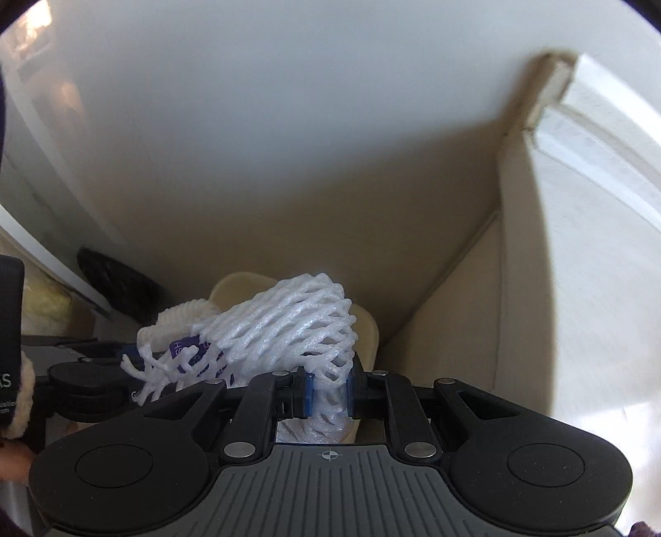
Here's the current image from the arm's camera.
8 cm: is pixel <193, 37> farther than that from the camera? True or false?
true
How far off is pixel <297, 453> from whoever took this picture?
5.7 cm
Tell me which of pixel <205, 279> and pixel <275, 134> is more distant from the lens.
pixel <205, 279>
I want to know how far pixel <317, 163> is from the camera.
23.5 cm
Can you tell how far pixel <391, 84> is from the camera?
15.9 cm
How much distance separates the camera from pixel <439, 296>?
31.7 cm
